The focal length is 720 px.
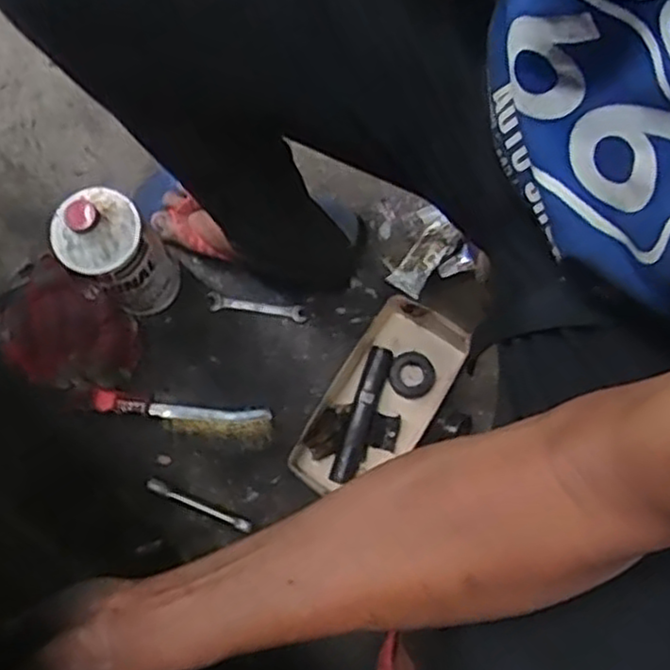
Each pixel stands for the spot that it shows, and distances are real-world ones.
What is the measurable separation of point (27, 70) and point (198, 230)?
33.1 cm

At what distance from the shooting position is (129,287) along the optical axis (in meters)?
0.727

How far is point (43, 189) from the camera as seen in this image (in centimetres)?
88.4

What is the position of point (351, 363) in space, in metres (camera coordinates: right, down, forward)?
(0.019, 0.032, 0.806)

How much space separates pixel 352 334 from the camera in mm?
837

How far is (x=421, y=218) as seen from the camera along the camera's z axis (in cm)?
83.9

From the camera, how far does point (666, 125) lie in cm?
30.6

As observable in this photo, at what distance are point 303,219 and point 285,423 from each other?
23.3cm

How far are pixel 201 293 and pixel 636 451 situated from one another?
629 millimetres

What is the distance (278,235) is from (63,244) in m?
0.206

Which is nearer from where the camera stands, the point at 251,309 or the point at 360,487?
the point at 360,487

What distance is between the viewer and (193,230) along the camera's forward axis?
2.698 ft

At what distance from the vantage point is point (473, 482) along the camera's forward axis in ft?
1.123

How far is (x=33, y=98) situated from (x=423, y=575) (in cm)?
82.1

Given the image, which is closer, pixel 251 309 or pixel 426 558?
pixel 426 558

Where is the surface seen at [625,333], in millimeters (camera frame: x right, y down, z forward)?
(163, -1, 402)

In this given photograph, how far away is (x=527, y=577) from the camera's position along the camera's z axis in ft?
1.056

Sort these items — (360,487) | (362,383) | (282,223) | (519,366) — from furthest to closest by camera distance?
(362,383) → (282,223) → (519,366) → (360,487)

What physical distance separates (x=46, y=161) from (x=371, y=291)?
435mm

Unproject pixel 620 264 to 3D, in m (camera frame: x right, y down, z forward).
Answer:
(0.148, -0.037, 0.372)

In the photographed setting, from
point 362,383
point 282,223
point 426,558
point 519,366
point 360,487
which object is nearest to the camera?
point 426,558

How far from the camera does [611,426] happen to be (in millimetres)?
308
